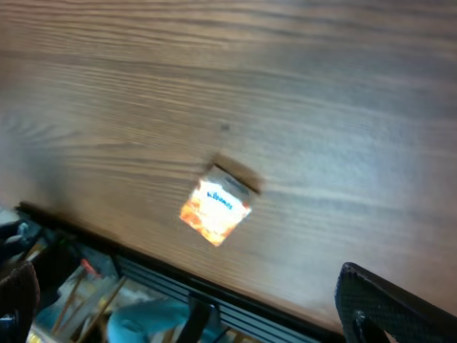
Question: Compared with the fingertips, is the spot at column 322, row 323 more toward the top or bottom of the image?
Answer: bottom

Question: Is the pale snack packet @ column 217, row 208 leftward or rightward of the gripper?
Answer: right

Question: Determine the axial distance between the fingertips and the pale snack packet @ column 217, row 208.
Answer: 171 mm

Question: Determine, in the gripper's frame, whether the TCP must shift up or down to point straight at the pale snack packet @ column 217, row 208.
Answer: down

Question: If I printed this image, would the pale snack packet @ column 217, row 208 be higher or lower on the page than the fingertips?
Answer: higher

